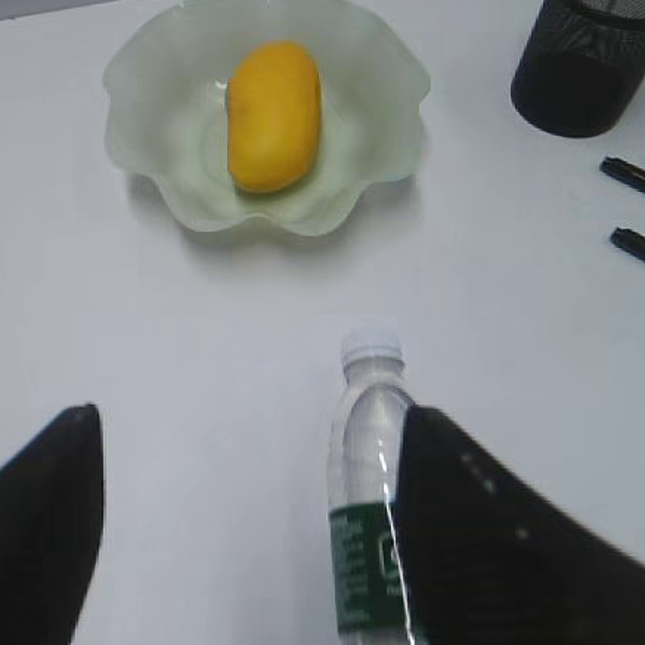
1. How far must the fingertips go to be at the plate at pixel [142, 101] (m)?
Around 0.403m, I'd say.
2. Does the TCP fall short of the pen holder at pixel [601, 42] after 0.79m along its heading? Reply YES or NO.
NO.
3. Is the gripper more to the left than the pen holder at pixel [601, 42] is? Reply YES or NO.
YES.
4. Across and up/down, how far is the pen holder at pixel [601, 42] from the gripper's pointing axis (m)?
You'd move 0.216m to the right and 0.040m up.
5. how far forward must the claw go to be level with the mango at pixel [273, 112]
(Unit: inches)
14.2in along the approach axis.
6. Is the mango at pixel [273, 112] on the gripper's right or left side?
I'd say right.
